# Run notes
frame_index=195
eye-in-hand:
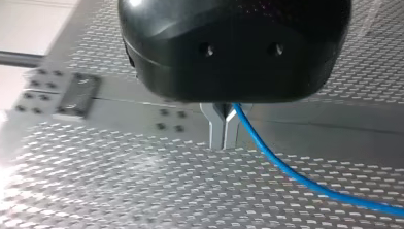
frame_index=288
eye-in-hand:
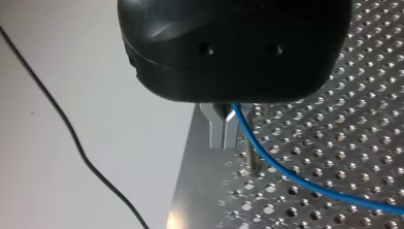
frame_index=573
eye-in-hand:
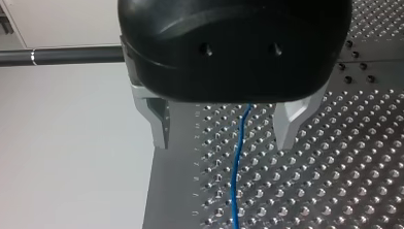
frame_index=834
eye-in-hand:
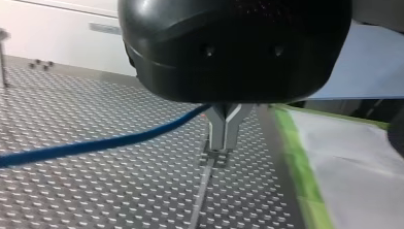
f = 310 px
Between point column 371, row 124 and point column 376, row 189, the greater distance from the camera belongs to point column 371, row 124.
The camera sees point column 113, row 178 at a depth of 43.1 centimetres.
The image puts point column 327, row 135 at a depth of 68.7 centimetres.
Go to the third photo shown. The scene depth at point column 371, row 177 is 31.9 centimetres.
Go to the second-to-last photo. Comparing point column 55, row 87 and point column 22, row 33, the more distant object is point column 22, row 33.
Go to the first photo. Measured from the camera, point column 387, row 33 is 67.7 centimetres away.
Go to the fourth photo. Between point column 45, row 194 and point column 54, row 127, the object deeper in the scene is point column 54, row 127.
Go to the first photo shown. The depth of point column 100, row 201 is 42.9 centimetres.
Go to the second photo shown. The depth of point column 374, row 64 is 34.2 centimetres.
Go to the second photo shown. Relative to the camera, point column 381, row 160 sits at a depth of 29.0 centimetres.
